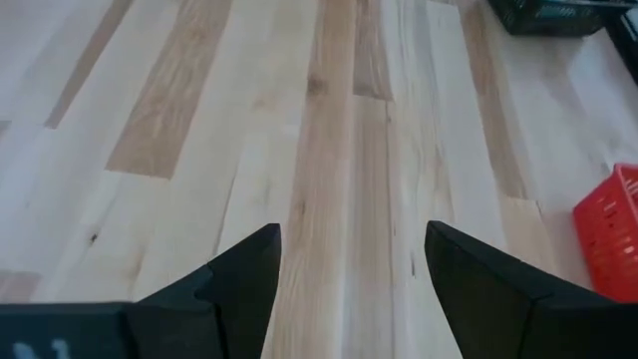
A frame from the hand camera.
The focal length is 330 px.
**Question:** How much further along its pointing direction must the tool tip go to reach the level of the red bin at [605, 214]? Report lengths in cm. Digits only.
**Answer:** 13.0

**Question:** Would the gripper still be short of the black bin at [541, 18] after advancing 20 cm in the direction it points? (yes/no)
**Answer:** yes

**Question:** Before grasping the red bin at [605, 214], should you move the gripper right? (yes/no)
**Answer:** yes

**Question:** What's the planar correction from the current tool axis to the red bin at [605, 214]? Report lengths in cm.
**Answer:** right: 20.9, down: 5.6

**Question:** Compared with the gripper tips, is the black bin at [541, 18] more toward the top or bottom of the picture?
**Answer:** top

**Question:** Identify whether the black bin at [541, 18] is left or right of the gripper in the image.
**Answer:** right

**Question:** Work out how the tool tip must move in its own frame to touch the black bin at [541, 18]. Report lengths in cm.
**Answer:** right: 25.3, up: 10.3, forward: 33.8

